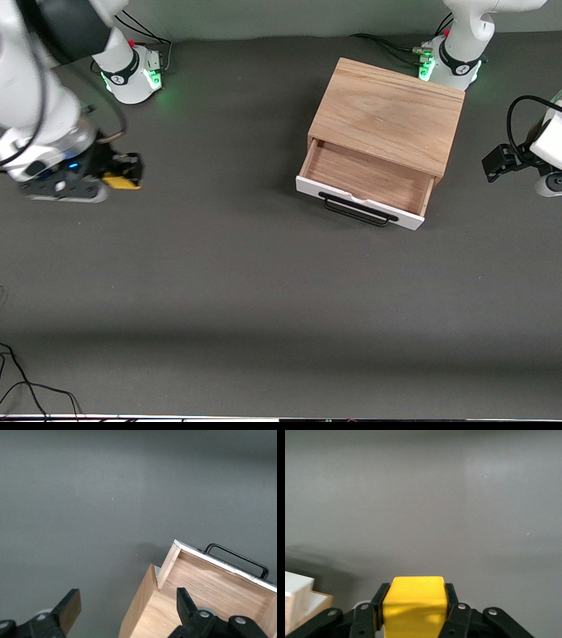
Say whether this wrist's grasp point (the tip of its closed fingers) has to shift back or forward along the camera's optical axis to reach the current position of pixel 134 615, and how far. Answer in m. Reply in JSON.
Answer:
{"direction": "forward", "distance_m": 0.285}

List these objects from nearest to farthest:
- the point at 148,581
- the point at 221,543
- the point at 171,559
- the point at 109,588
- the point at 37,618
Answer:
the point at 37,618
the point at 171,559
the point at 148,581
the point at 221,543
the point at 109,588

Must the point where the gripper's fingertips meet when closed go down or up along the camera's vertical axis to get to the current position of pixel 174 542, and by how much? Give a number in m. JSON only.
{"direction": "up", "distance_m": 0.046}

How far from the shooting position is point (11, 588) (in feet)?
2.019

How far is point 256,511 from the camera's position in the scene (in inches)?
21.43

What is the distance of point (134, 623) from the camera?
1.330ft

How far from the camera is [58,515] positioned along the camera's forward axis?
571 millimetres

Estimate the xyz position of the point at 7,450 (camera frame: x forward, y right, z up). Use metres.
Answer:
(0.546, -0.433, 0.277)

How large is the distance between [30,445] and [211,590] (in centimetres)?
70.9

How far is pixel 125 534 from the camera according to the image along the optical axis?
0.571m

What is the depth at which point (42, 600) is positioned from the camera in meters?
0.617

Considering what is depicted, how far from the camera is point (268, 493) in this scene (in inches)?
21.06

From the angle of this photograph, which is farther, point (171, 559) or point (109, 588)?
point (109, 588)

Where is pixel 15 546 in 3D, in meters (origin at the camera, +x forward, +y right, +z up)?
(0.592, -0.442, -0.039)

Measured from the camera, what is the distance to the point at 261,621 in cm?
44.2

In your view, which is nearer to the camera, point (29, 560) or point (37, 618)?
point (37, 618)

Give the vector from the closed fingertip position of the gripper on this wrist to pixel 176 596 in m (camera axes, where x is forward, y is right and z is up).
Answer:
(0.291, 0.108, -0.103)

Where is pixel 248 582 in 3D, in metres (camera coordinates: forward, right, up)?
(0.432, 0.282, -0.119)

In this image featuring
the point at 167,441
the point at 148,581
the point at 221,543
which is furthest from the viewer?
the point at 221,543

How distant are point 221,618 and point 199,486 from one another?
39.6cm

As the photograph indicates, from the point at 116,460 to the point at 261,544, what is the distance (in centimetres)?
55.6

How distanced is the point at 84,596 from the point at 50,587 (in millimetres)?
129

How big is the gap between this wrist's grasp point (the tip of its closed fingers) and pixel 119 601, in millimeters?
479

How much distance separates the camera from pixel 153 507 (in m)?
0.555

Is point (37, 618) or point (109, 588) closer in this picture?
point (37, 618)

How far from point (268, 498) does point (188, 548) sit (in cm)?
37.7

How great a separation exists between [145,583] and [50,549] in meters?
0.353
